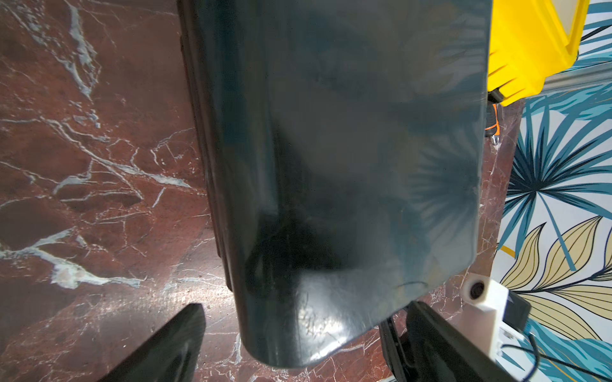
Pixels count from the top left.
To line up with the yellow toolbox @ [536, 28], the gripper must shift right.
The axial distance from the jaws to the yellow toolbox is 0.163 metres.
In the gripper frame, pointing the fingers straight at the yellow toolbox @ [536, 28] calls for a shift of 0.201 metres right and 0.122 metres up.
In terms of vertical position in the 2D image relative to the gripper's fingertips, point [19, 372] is further down.
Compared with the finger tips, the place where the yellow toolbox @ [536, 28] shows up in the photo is higher.
